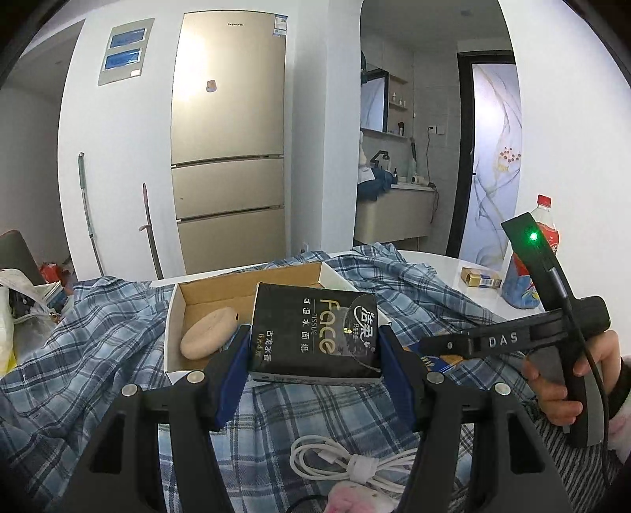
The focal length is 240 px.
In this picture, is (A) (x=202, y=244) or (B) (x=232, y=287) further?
(A) (x=202, y=244)

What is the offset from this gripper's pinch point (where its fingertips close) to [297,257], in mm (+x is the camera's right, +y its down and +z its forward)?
(-38, -55, 394)

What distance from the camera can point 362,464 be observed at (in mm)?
127

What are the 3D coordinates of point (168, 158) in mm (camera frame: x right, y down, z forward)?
(-897, -661, 1175)

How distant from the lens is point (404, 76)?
1.615m

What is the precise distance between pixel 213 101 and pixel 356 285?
0.971m

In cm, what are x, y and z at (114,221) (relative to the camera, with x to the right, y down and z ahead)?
(-128.2, -28.4, 112.8)

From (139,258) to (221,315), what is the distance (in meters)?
1.499

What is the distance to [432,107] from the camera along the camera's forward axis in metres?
1.638

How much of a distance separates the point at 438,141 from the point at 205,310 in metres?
2.191

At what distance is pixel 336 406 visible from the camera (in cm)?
19.7

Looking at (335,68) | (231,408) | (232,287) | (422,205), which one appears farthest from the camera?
(422,205)

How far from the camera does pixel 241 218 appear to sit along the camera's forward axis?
106.7cm

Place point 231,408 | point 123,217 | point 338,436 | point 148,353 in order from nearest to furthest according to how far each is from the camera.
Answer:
1. point 231,408
2. point 338,436
3. point 148,353
4. point 123,217

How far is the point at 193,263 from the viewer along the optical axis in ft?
3.395

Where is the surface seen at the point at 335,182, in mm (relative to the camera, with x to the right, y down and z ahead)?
(115, -474, 1308)

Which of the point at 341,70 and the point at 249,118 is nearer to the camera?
the point at 249,118

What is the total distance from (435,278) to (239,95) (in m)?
1.038

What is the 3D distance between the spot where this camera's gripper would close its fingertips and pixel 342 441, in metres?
0.118

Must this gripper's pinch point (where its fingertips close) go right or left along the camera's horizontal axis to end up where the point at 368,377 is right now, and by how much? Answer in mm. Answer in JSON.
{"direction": "right", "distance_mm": 24}

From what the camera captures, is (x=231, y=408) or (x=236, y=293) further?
(x=236, y=293)

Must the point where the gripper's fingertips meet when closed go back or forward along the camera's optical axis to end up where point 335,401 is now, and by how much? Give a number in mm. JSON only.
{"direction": "forward", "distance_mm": 73}

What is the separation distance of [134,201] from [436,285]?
1.609 m

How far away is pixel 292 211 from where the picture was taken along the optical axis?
1702mm

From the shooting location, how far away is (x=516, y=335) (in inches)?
4.53

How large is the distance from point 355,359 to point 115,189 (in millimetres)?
1665

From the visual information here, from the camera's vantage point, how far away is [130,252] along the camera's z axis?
4.119 ft
